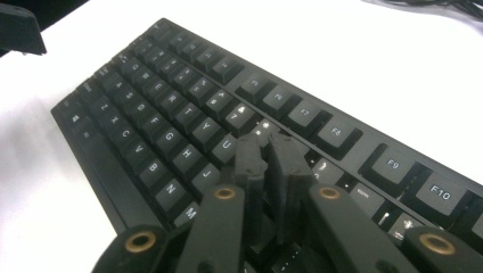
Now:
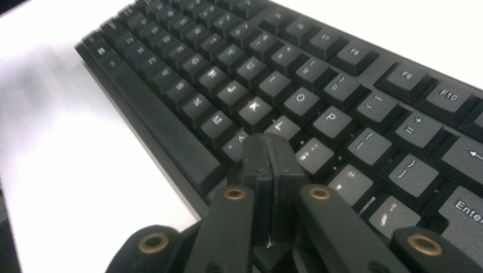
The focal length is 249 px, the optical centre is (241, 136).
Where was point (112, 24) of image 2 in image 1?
[87, 86]
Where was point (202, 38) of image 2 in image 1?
[177, 107]
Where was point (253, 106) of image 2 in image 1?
hidden
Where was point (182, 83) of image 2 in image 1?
[156, 164]
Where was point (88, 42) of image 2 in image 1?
[63, 107]
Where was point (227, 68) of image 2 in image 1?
[202, 146]
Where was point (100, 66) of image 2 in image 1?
[75, 136]
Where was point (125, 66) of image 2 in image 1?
[99, 138]
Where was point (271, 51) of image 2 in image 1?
[249, 126]
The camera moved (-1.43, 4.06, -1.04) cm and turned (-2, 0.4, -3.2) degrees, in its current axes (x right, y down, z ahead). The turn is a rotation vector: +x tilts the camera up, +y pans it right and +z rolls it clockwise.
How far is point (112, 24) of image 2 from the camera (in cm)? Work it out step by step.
In image 1: (87, 86)
Lens distortion: small
Corrected for the turn = (87, 86) rotated by (2, -0.4, 3.2) degrees = (87, 68)
Shift in y = 68 - 24 = 44 px
Pixels from centre = 68 - 136 = -68 px
Depth = (focal length · move down - pixels from centre · move ahead) / shift = (249 · 4.06 - (-68) · (-1.04)) / 44 = (1010.94 - 70.72) / 44 = 940.22 / 44 = 21.4 cm
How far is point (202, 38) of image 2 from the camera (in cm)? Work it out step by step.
In image 1: (177, 107)
Lens distortion: small
Corrected for the turn = (177, 107) rotated by (2, -0.4, 3.2) degrees = (177, 94)
Shift in y = 94 - 38 = 56 px
Pixels from centre = 94 - 136 = -42 px
Depth = (focal length · move down - pixels from centre · move ahead) / shift = (249 · 4.06 - (-42) · (-1.04)) / 56 = (1010.94 - 43.68) / 56 = 967.26 / 56 = 17.3 cm
